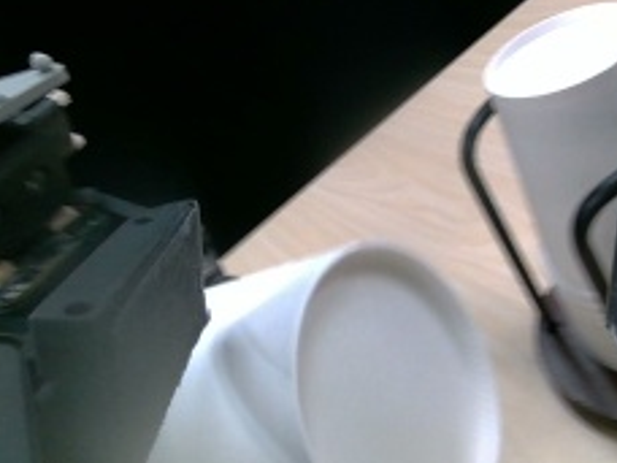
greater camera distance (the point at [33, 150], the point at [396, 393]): point at [33, 150]
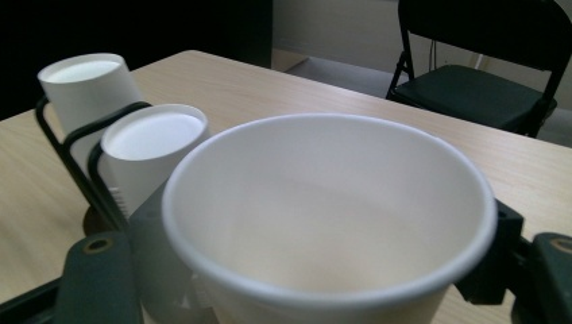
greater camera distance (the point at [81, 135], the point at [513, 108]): point at [513, 108]
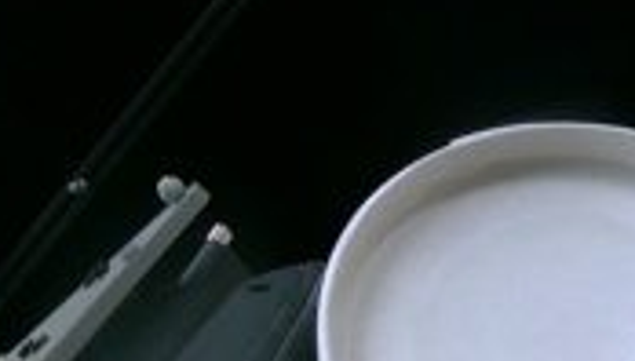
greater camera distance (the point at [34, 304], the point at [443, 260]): point at [34, 304]
